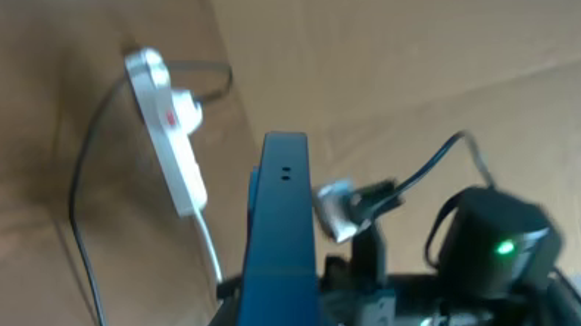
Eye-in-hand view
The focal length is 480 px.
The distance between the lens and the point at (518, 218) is 32.3 centimetres.
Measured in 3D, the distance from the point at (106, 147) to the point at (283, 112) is 54.7 centimetres.
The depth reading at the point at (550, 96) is 88.8 centimetres.
